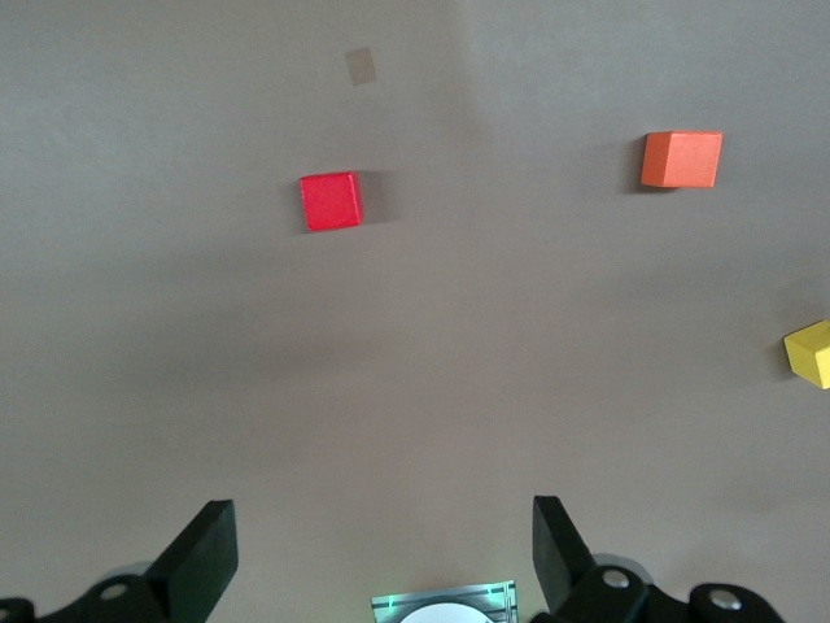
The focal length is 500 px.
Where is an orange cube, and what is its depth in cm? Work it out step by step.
Location: (681, 156)
Endpoints: (680, 186), (682, 129)
Size in pixels = √((682 - 680)² + (186 - 129)²) = 57 px
Physical size ≈ 5.0 cm
Depth = focal length × physical size / size in pixels = 500 × 5.0 / 57 = 43.9 cm
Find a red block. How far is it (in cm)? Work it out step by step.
Location: (332, 204)
Endpoints: (303, 204), (360, 197)
Size in pixels = √((360 - 303)² + (204 - 197)²) = 57 px
Physical size ≈ 5.2 cm
Depth = focal length × physical size / size in pixels = 500 × 5.2 / 57 = 45.6 cm
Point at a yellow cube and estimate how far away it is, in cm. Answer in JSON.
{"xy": [808, 344], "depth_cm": 53.5}
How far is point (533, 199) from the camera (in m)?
0.503
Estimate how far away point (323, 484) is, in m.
0.602
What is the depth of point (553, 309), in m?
0.541
